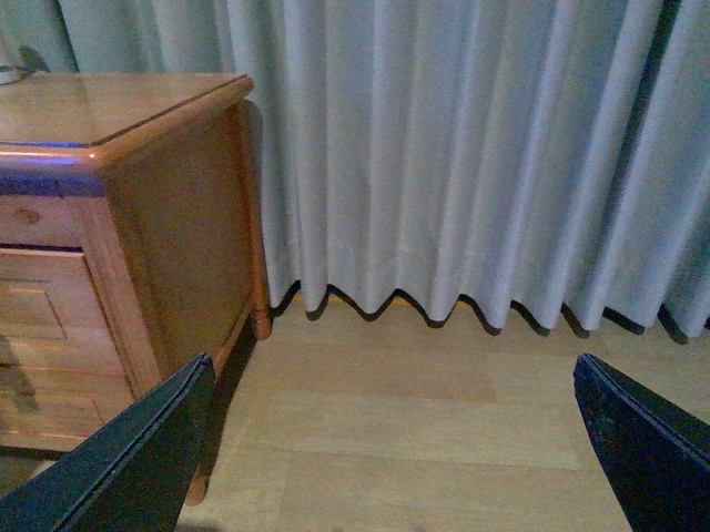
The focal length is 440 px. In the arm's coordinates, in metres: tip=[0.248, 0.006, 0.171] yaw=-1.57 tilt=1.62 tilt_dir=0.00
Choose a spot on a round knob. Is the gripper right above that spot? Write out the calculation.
Round knob: pixel (28, 216)
Spot straight below the gripper: below the picture
Offset right in the picture ≈ -0.303 m
Offset up in the picture ≈ 0.290 m
Picture right, in the arm's axes = (cos(yaw), sin(yaw)) = (cos(-1.57), sin(-1.57)) = (0.001, -1.000)
Picture up, in the arm's axes = (-sin(yaw), cos(yaw)) = (1.000, 0.001)
Move = offset right × picture right + offset up × picture up = -0.303 × (0.001, -1.000) + 0.290 × (1.000, 0.001) = (0.290, 0.303) m
New position = tip + move = (0.248, 0.006) + (0.290, 0.303) = (0.538, 0.309) m
Length of the move = √(0.290² + 0.303²) = 0.419 m
Lined up (within 0.02 m)? 0.419 ≥ 0.02, so no
